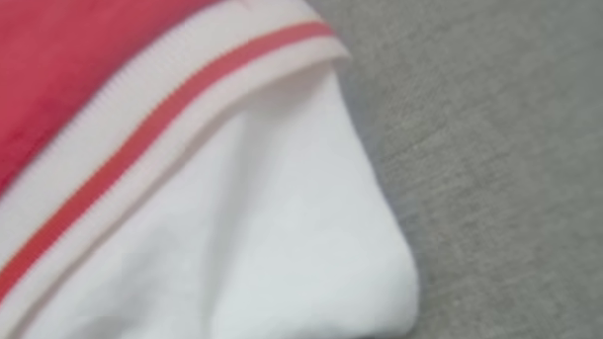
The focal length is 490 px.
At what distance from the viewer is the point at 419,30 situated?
0.336 feet

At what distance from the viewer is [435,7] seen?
0.341 ft

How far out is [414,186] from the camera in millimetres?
86

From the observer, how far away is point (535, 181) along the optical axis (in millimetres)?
80

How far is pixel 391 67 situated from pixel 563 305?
0.052 meters

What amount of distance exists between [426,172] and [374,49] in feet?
0.100

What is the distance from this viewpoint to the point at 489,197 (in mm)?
81

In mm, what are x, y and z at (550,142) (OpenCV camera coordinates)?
(39, -4, 82)

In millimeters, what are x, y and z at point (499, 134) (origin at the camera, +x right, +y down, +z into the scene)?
(32, -5, 85)

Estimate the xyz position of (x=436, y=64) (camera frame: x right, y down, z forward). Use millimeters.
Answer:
(25, -19, 97)

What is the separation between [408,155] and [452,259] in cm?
2.0

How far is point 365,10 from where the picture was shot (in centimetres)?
11.0

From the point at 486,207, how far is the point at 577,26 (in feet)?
0.121

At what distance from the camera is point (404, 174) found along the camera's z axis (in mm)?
88

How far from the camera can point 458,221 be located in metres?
0.080

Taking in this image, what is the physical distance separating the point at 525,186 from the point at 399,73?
0.032 m

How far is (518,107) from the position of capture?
87mm
